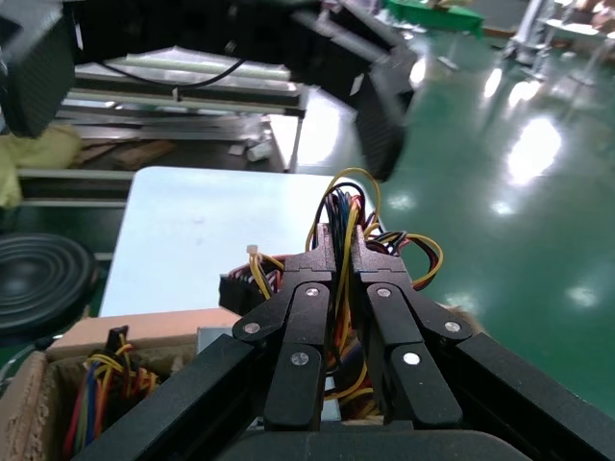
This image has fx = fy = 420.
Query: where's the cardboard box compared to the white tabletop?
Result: the cardboard box is in front of the white tabletop, nearer the camera.
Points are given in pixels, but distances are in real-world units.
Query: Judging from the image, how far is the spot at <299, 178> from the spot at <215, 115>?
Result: 999 millimetres
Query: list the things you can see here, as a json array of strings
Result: ["black gripper", "bundle of colourful wires", "cardboard box", "white tabletop", "black robot arm", "round black seat-like object", "metal shelving", "yellow cloth-like item", "green floor"]
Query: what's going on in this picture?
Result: a black robot gripper is holding a bundle of colourful wires near a white tabletop, with another black arm above and a shiny green floor behind.
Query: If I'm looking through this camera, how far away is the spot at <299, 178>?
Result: 1098 millimetres
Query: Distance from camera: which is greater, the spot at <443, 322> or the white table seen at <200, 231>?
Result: the white table seen at <200, 231>
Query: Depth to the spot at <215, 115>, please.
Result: 1927 millimetres
